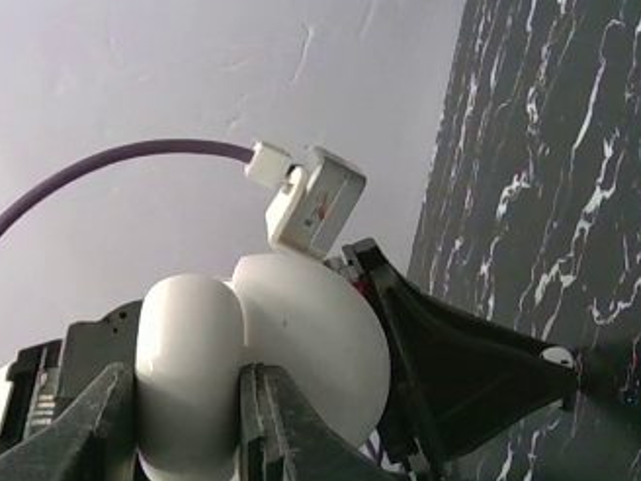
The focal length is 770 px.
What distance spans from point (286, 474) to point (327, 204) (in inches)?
10.18

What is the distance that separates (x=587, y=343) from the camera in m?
0.395

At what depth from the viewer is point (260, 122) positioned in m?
0.804

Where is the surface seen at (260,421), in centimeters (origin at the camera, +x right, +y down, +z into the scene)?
(-0.9, 2.6, 11.0)

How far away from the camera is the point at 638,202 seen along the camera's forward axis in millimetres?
367

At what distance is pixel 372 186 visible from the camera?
0.829 metres

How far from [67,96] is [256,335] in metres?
0.707

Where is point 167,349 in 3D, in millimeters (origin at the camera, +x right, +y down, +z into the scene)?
(-27, 19, 135)

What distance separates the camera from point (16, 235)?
83.4 cm

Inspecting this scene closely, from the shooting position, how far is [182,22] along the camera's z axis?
2.517 ft

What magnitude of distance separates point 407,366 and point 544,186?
18.2cm

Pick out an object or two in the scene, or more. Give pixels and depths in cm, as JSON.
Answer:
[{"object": "case", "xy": [292, 341], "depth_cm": 14.9}]

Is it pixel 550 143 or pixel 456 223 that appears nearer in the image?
pixel 550 143

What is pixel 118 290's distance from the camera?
2.823ft

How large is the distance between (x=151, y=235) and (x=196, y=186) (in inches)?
3.02

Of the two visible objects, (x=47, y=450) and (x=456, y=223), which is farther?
(x=456, y=223)

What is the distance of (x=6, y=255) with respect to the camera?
842mm

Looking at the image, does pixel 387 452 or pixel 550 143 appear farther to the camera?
pixel 550 143
